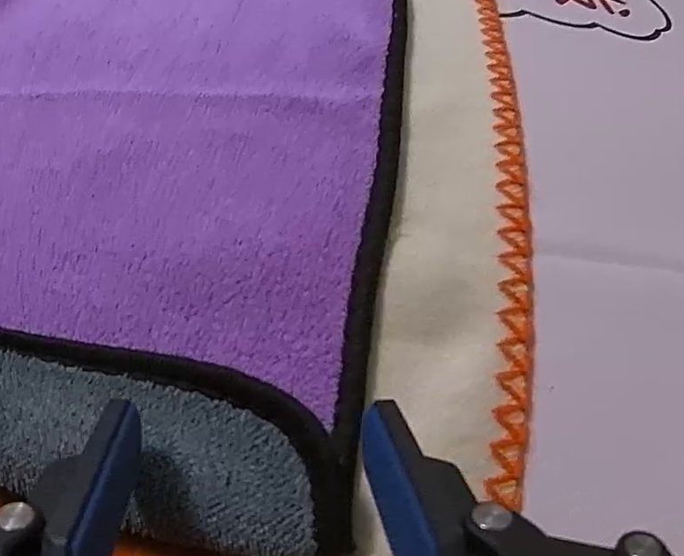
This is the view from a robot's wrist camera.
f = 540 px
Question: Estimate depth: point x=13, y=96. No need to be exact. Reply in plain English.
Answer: Roughly 21 centimetres.

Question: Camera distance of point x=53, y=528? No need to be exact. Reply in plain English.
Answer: 7 centimetres from the camera.

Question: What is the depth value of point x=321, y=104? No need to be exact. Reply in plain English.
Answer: The camera is 20 centimetres from point x=321, y=104.

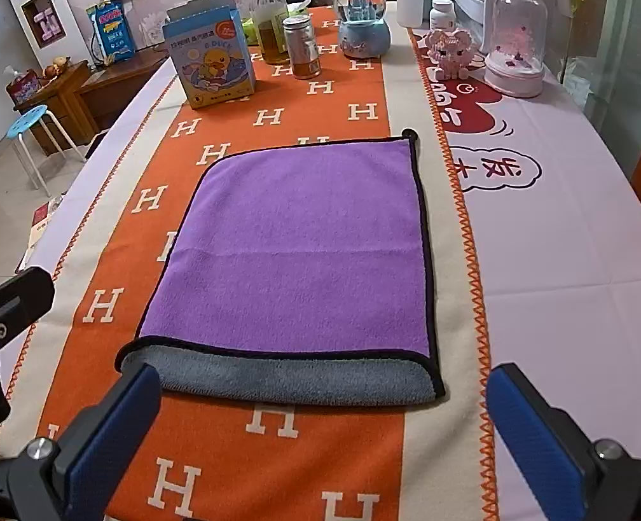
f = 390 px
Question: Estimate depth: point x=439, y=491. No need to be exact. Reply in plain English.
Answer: Roughly 25 centimetres.

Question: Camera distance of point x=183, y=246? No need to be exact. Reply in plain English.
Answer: 43 centimetres from the camera.

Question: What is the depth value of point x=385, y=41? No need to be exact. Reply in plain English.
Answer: The camera is 65 centimetres from point x=385, y=41.

